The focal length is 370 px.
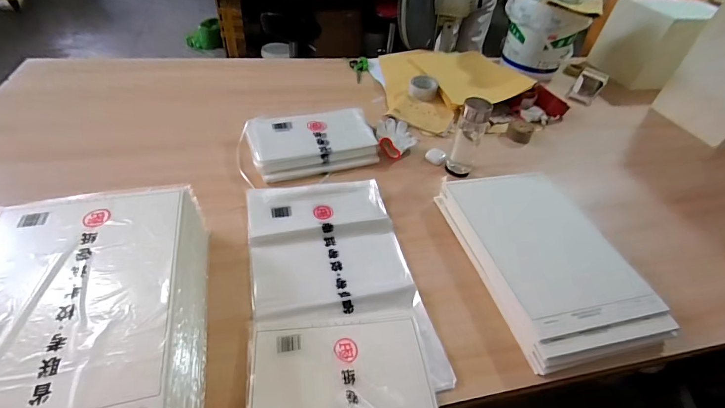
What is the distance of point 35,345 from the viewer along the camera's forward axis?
1.388 ft

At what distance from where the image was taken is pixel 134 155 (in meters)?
1.03

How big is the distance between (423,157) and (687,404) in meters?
1.24

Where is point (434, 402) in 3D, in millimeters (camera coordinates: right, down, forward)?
(104, 284, 528)

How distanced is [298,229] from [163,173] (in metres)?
0.57

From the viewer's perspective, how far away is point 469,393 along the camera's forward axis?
0.56 m

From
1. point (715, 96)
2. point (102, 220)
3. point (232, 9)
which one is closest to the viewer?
point (102, 220)

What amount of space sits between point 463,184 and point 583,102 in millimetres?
778

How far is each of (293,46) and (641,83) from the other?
5.856 feet

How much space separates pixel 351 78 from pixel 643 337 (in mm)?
1035

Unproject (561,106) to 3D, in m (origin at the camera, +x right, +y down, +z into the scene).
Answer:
(0.621, -0.303, 1.148)

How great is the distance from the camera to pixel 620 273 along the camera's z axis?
26.39 inches

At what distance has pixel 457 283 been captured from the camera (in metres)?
0.68

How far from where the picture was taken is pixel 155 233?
55.3cm

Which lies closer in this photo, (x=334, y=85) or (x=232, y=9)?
(x=334, y=85)

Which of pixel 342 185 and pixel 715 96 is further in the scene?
pixel 715 96

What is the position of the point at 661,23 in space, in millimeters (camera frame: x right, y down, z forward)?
(967, -582, 1190)

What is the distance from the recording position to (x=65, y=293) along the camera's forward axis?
1.551ft

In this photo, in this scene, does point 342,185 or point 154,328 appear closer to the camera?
point 154,328

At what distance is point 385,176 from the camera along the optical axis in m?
0.87

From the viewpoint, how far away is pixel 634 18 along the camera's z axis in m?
1.29

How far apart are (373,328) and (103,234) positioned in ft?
1.43

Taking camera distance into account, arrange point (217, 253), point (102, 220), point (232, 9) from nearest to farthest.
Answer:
point (102, 220)
point (217, 253)
point (232, 9)
